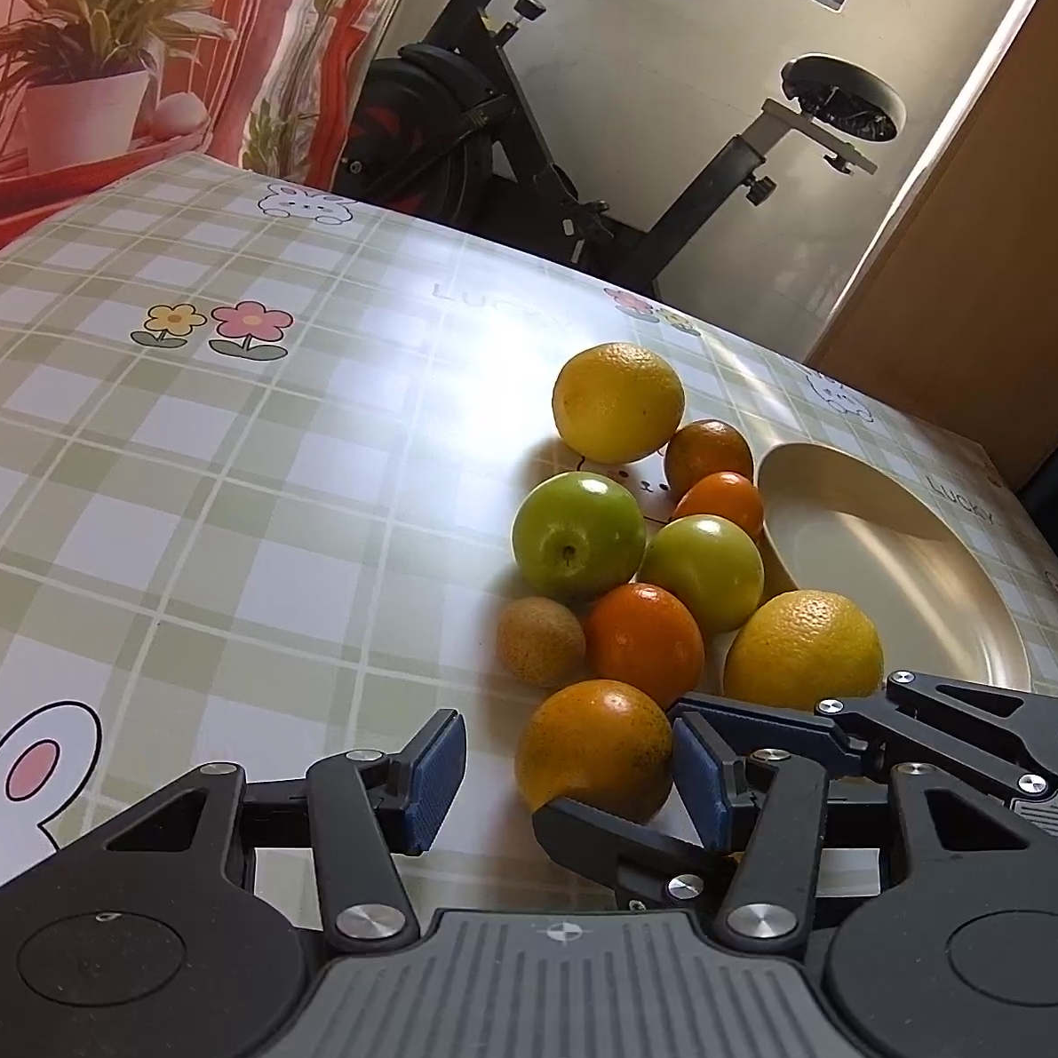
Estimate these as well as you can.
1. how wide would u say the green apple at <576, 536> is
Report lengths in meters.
Roughly 0.04 meters.
